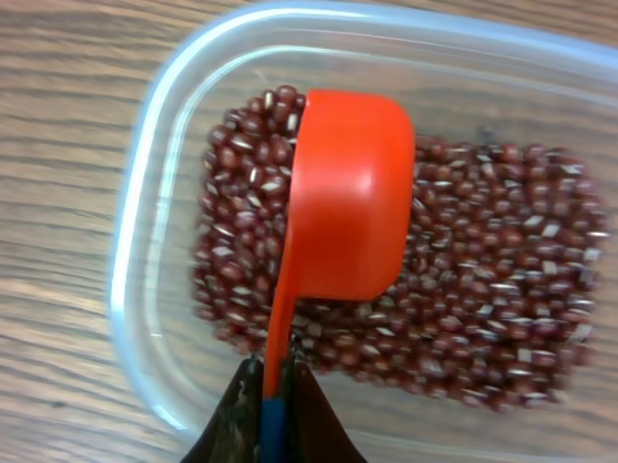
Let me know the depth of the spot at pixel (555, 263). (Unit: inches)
5.6 inches

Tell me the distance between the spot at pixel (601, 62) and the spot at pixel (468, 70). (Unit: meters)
0.058 meters

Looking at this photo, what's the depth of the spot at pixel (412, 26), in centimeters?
17.8 centimeters

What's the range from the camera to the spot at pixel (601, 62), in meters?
0.185 meters

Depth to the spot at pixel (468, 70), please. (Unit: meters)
0.182 meters

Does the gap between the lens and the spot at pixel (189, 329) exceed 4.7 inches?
yep

